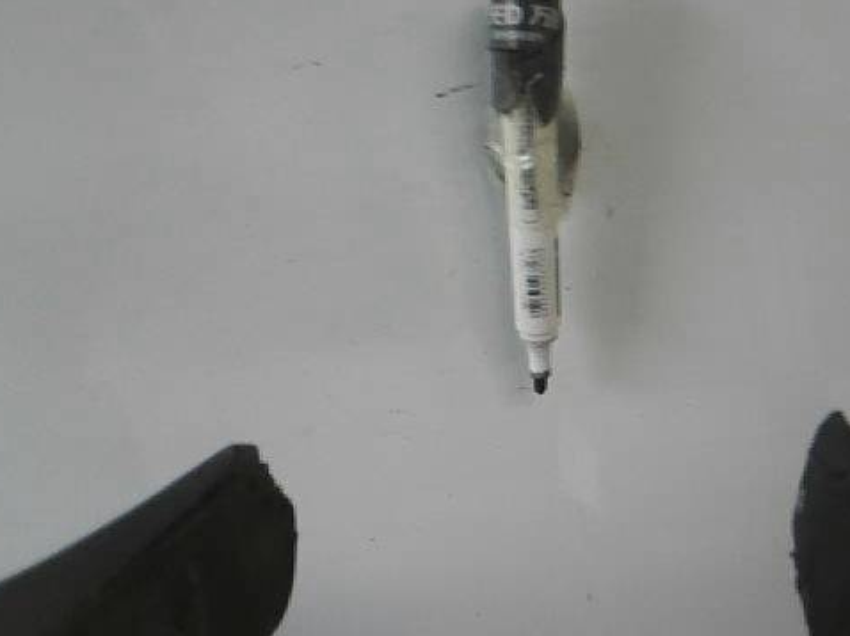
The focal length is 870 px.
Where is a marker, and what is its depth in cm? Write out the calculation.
Location: (534, 137)
Edge pixels: (498, 174), (573, 174)
Apparent size = 573 - 498 = 75 px
True size: about 2.3 cm
Distance from the camera = focal length * true size / apparent size = 870 * 2.3 / 75 = 26.7 cm
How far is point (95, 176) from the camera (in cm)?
27.0
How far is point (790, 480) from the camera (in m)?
0.341
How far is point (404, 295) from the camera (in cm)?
29.5
